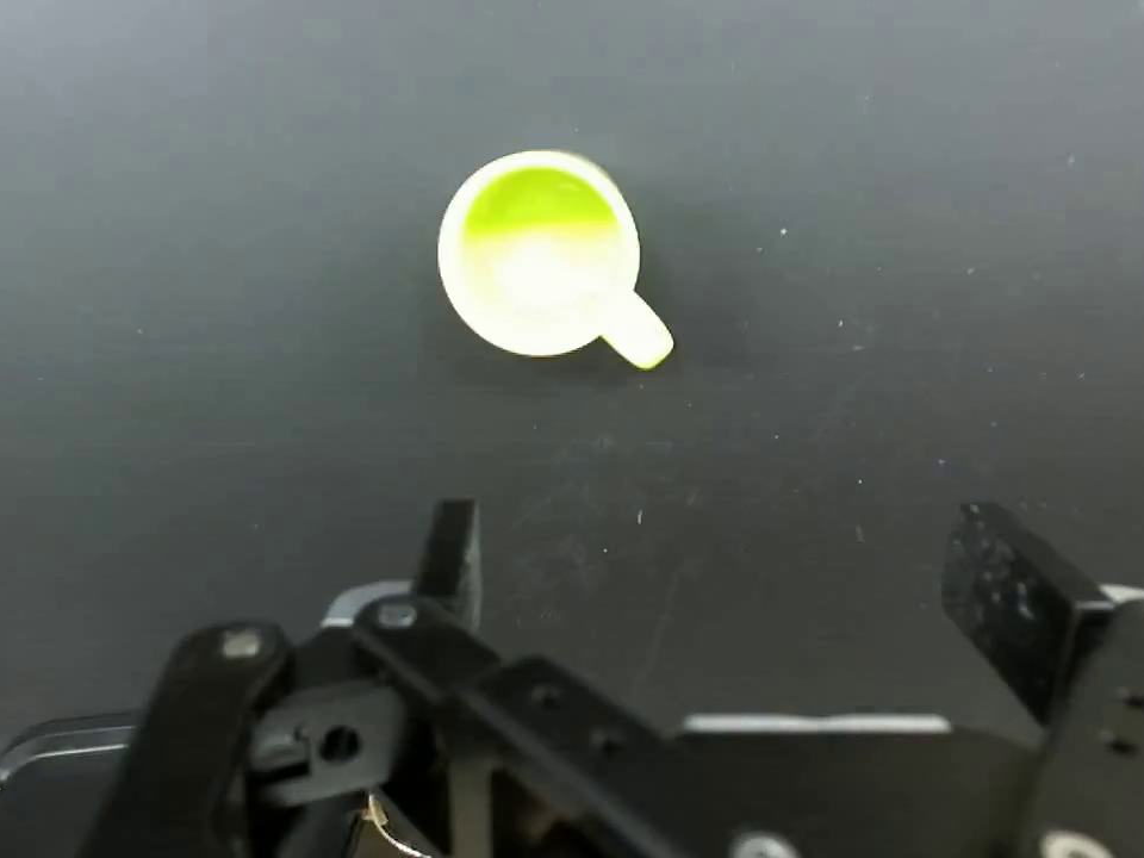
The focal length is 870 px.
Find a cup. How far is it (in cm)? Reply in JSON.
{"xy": [539, 254], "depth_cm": 46.4}
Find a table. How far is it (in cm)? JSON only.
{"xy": [144, 478], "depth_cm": 52.2}
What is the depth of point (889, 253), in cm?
46.4
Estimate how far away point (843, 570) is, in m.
0.53
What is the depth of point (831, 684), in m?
0.56
